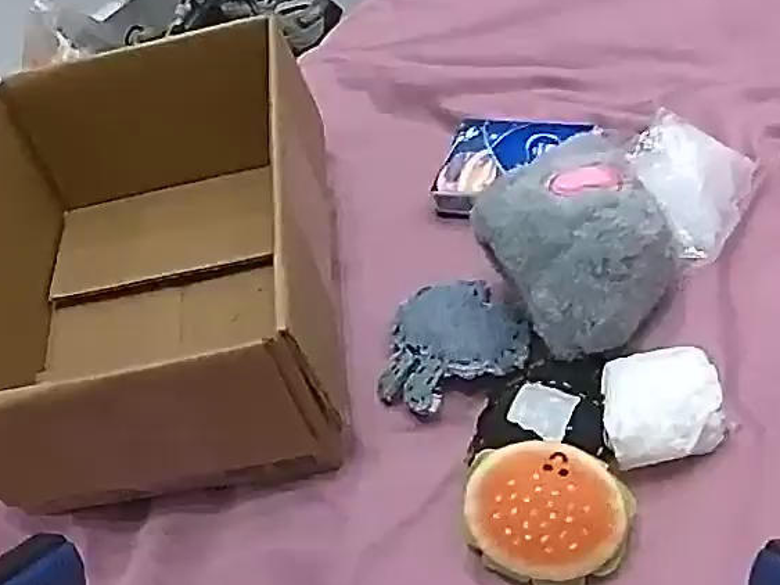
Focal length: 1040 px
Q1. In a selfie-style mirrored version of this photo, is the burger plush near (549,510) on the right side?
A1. no

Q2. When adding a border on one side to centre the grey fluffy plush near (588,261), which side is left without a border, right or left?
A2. left

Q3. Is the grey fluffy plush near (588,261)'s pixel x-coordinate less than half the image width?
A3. no

